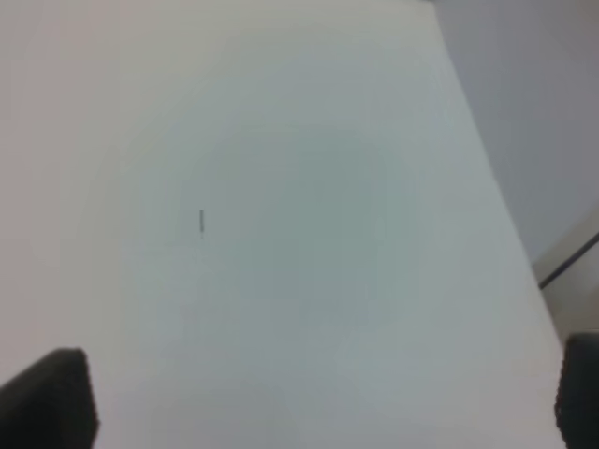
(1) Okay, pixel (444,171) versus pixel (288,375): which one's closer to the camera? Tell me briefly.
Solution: Between pixel (444,171) and pixel (288,375), the one closer to the camera is pixel (288,375).
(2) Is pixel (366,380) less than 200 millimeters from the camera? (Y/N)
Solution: N
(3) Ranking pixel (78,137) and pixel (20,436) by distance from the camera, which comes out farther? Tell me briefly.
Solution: Of pixel (78,137) and pixel (20,436), the more remote from the camera is pixel (78,137).
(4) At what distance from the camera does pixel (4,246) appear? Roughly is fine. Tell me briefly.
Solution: From the viewpoint of this photo, pixel (4,246) is 400 millimeters away.
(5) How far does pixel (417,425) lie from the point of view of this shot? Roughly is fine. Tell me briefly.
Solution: The distance from the camera to pixel (417,425) is 388 millimeters.
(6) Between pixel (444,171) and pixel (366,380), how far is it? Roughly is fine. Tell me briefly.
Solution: A straight line from pixel (366,380) to pixel (444,171) would be 234 millimeters long.
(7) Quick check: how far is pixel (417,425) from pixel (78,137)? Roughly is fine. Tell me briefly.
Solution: A string stretched from pixel (417,425) to pixel (78,137) would measure 343 millimeters.
